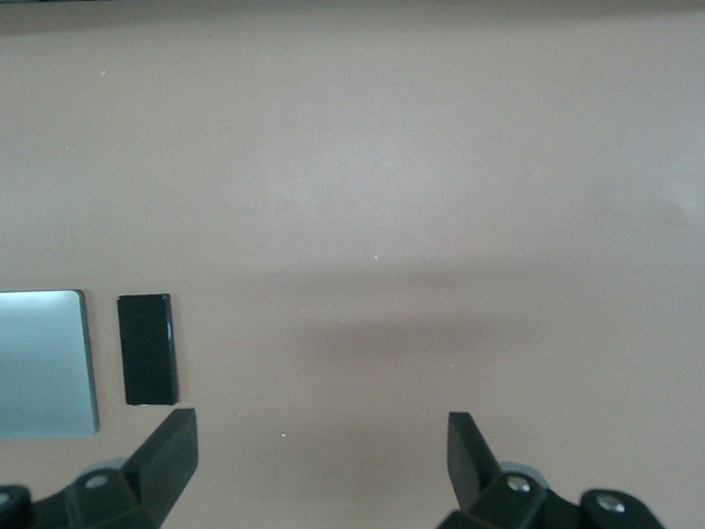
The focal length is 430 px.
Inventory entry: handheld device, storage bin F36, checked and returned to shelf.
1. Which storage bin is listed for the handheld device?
The handheld device is listed in storage bin F36.
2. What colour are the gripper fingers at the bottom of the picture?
The gripper fingers are black.
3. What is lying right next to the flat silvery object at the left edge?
A thin rectangular object that looks like a phone is lying next to it.
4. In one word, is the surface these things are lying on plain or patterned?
Plain
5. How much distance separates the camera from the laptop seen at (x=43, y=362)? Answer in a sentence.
The laptop seen at (x=43, y=362) sits about 59.2 cm away.
